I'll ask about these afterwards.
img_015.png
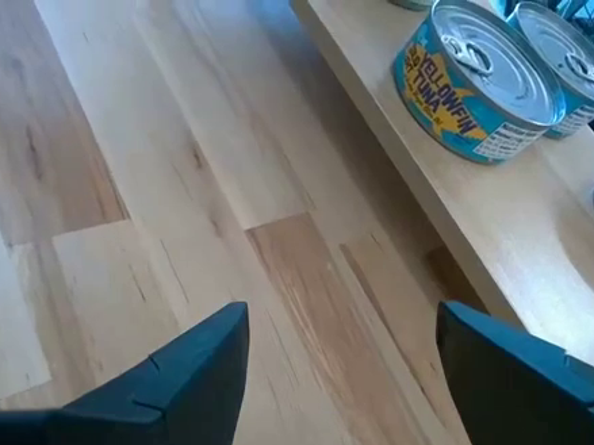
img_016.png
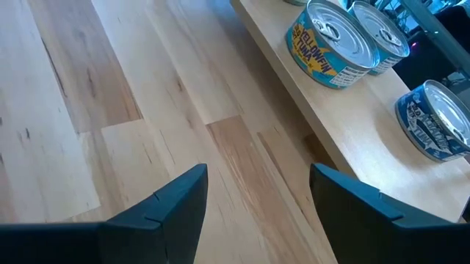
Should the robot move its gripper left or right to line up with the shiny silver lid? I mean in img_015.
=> right
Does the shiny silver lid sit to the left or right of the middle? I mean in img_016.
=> right
